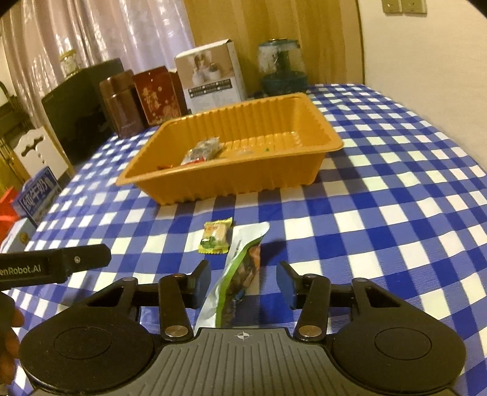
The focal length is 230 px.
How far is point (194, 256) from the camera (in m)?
0.232
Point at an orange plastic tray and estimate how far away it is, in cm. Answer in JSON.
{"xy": [276, 140], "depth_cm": 38.1}
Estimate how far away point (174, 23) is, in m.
1.033
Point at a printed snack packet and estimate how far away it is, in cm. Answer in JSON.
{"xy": [213, 242], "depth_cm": 22.7}
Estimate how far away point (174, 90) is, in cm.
53.0
